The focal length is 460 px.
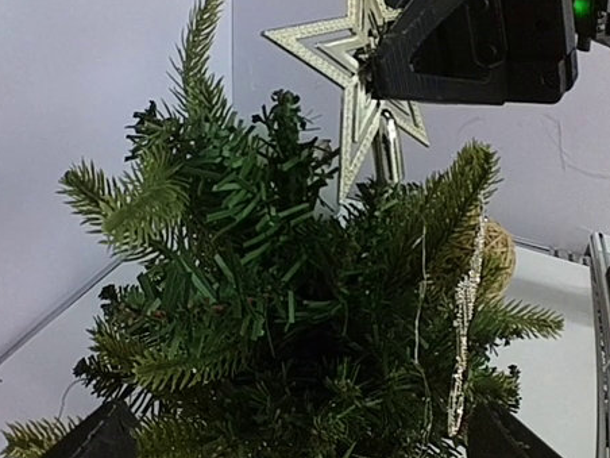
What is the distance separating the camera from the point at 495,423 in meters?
0.084

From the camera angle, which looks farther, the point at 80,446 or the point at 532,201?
the point at 532,201

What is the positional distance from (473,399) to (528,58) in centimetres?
15.2

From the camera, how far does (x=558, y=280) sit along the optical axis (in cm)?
67.7

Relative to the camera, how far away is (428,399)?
163 mm

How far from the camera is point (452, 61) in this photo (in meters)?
0.181

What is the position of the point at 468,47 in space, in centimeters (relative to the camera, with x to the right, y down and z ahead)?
(6.9, -7.5, 17.4)

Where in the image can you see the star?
[338, 53]

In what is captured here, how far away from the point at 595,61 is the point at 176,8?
26.87 inches

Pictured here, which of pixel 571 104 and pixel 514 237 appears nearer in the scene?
pixel 571 104

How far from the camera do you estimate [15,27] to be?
41.3 cm

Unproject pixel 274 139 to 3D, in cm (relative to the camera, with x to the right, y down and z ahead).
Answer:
(-1.0, -3.0, 15.1)

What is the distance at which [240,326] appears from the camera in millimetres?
148

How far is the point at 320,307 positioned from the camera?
0.164 m

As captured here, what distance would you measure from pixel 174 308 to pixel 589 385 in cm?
57.6

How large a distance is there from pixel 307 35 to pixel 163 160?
0.057m

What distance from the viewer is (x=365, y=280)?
0.556 feet
